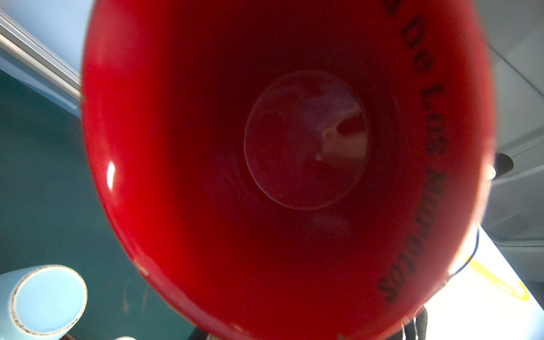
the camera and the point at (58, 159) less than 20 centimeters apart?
nope
